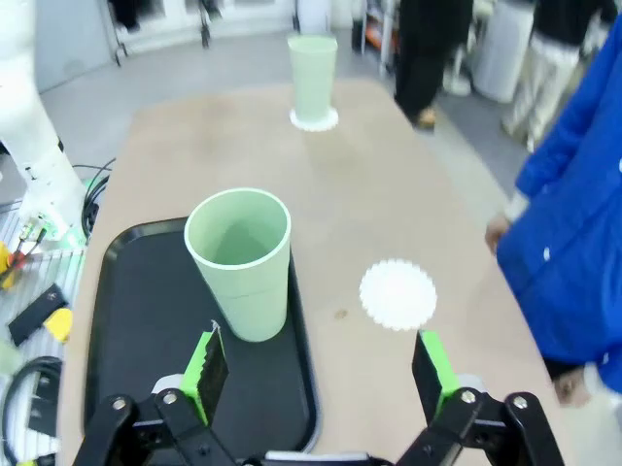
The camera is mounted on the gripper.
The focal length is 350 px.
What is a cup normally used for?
It is used to hold drinks.
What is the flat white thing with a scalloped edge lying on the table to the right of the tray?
A round white coaster
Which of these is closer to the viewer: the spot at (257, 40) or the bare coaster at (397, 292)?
In this photo, of the spot at (257, 40) and the bare coaster at (397, 292), the one closer to the camera is the bare coaster at (397, 292).
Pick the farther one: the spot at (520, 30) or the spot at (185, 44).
Of the spot at (520, 30) and the spot at (185, 44), the more remote from the camera is the spot at (185, 44).
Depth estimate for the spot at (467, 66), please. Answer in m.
The camera is separated from the spot at (467, 66) by 2.87m.
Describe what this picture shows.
A gripper with black and green fingers is over a tan table holding a pale green cup on a black tray, another green cup on a white coaster and an empty white coaster, with people standing nearby.
